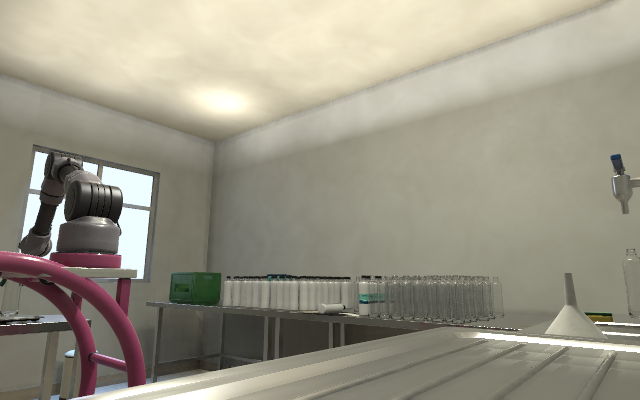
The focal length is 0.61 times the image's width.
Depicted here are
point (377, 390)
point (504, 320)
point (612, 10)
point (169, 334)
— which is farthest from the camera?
point (169, 334)

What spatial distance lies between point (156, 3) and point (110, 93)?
1558 millimetres

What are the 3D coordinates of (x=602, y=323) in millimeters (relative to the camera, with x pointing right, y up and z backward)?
(695, -304, -976)

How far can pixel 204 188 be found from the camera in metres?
4.843

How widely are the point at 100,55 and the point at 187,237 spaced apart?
2155mm

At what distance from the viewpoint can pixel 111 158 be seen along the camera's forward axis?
4030mm

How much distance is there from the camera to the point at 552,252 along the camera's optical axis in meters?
2.456

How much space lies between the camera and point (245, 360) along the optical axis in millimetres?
3907

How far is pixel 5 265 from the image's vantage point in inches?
36.42

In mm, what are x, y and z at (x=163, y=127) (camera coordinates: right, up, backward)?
(-1784, 826, -4521)

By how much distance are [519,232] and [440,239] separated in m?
0.539

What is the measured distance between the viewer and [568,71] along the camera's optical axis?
2.563m

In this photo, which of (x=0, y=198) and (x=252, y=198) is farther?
(x=252, y=198)

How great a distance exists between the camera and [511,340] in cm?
52.1

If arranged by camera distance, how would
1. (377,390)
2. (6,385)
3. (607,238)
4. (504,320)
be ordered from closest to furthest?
(377,390)
(504,320)
(607,238)
(6,385)

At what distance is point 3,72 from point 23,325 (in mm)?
2877

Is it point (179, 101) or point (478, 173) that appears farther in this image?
point (179, 101)

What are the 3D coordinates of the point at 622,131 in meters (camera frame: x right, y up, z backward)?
(1.775, 0.402, -2.327)

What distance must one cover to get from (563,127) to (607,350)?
2.494m

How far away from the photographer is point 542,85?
2650 mm

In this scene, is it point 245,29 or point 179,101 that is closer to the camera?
point 245,29

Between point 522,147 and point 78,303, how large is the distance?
264.5cm

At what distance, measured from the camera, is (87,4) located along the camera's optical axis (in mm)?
2543
